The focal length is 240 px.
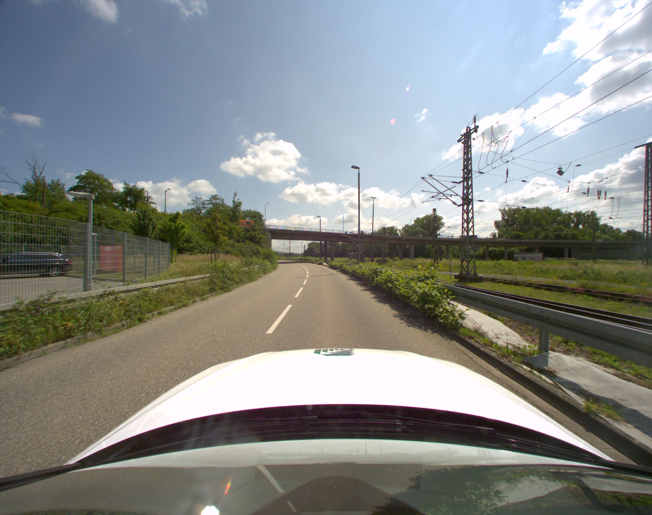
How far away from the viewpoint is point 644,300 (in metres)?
9.62

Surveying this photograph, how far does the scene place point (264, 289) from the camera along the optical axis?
11.8 m

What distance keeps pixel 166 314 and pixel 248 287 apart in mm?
5986

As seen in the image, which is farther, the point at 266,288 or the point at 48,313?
the point at 266,288

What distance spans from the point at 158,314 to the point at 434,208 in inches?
1516

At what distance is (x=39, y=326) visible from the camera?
4151mm

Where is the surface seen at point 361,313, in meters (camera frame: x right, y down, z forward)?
(0.82, 1.49, 6.46)

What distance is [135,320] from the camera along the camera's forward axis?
5.74 meters

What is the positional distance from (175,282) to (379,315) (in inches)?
275

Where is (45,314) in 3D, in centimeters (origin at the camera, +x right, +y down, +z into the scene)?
(-515, 105, 441)

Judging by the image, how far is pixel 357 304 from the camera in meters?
7.67

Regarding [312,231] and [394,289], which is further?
[312,231]

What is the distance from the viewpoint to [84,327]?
4.78 metres

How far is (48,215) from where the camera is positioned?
28.9m

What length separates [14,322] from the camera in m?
3.75

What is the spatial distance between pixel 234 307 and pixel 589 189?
105 ft

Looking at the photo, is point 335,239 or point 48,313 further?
point 335,239

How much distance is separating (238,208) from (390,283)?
66.3 metres

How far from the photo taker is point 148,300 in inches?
256

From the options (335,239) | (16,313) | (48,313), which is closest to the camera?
(16,313)

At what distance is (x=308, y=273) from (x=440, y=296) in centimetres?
1708

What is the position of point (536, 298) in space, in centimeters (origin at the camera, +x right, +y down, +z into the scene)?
(905, 182, 1071)

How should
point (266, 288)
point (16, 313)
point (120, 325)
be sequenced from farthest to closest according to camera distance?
point (266, 288) > point (120, 325) > point (16, 313)
